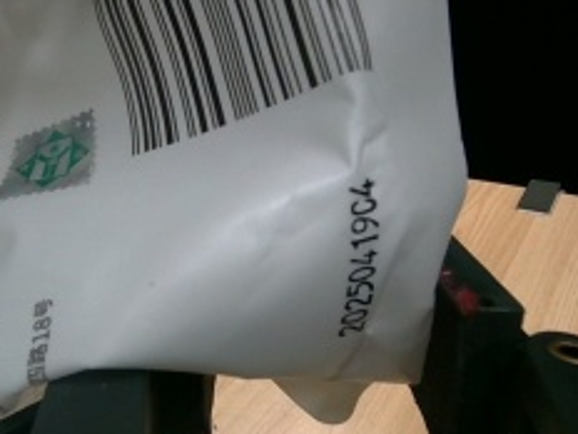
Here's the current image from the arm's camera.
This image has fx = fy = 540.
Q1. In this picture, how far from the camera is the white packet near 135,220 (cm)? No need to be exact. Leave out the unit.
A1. 7

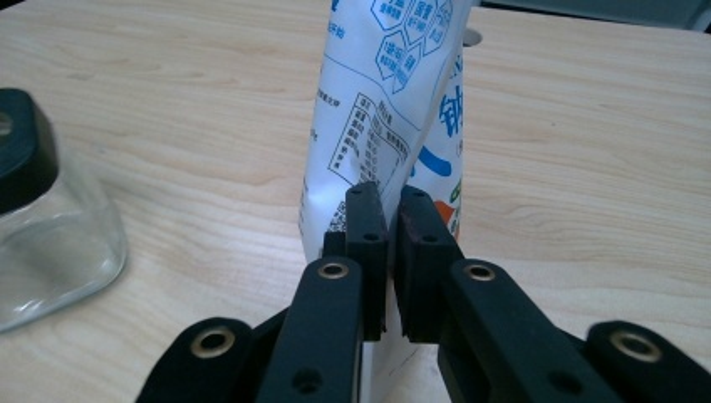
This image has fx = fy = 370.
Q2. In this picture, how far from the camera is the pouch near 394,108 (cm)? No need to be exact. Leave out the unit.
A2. 10

